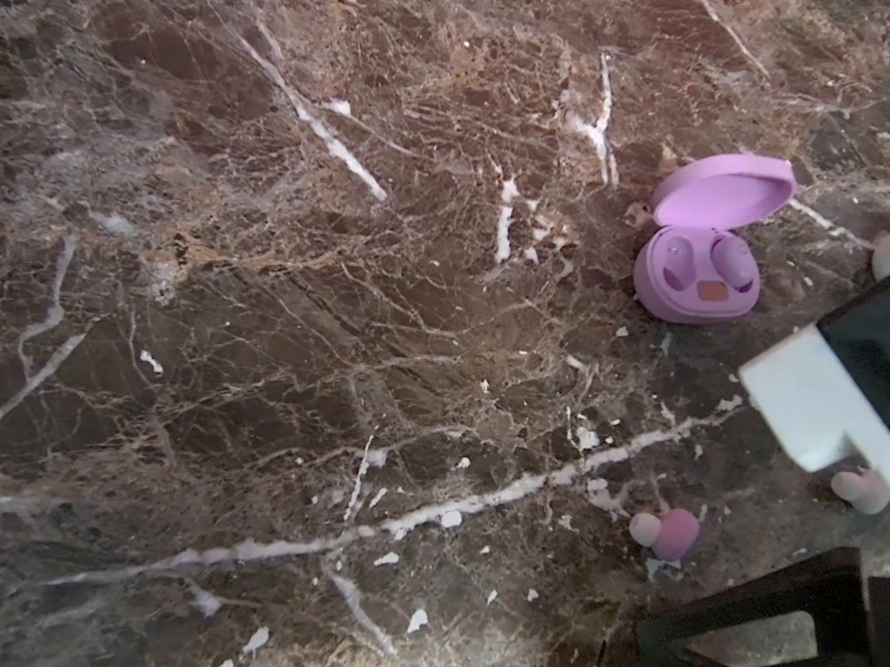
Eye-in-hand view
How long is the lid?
Measured along its longest side, the lid is about 6.0 cm.
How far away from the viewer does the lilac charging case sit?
The camera sees the lilac charging case at a depth of 23.9 cm.
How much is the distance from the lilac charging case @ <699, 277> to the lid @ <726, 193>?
The distance separating the lilac charging case @ <699, 277> and the lid @ <726, 193> is roughly 3.3 cm.
